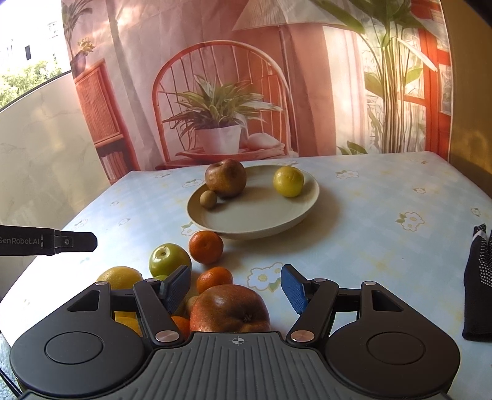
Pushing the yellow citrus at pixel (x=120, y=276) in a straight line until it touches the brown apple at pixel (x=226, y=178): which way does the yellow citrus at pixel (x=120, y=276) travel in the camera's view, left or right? right
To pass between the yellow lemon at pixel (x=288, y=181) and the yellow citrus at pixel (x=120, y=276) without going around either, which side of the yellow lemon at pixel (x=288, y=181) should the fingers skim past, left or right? left
